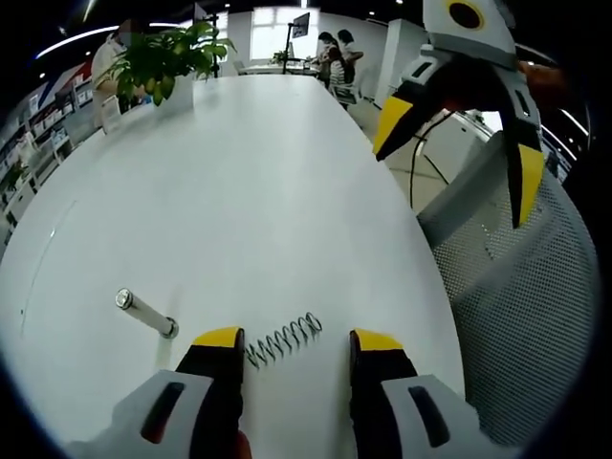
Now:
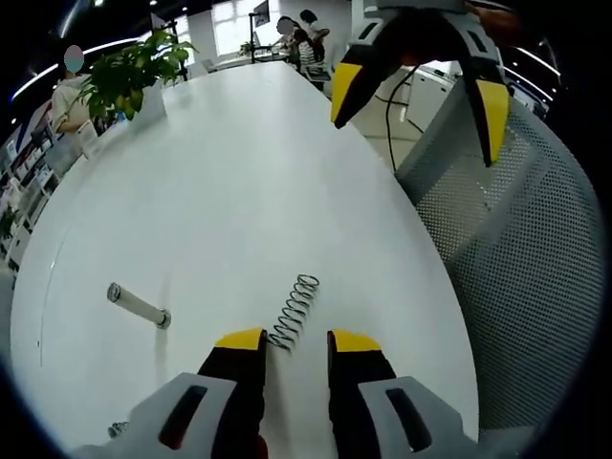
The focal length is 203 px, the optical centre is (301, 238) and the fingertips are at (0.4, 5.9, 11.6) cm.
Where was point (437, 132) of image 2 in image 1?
[466, 182]
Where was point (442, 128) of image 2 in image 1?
[472, 178]
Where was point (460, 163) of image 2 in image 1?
[481, 213]
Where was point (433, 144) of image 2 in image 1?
[461, 193]
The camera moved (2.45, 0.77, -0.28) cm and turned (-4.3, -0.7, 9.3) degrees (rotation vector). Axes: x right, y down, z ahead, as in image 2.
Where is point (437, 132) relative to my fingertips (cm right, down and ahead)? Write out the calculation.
In image 1: (466, 182)
Lens distortion: too large to triangulate
Estimated depth ≈ 15.8 cm
Right of the camera ≈ 14.6 cm
Down from the camera ≈ -11.4 cm
Offset = (right, down, depth) − fingertips = (14.6, -11.4, 15.8) − (0.4, 5.9, 11.6) = (14.2, -17.3, 4.2) cm
Between the fingers? no
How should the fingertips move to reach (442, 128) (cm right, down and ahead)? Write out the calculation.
In image 1: (472, 178)
Lens distortion: too large to triangulate
Estimated depth ≈ 15.2 cm
Right of the camera ≈ 15.0 cm
Down from the camera ≈ -11.7 cm
Offset = (right, down, depth) − fingertips = (15.0, -11.7, 15.2) − (0.4, 5.9, 11.6) = (14.6, -17.6, 3.6) cm
Between the fingers? no
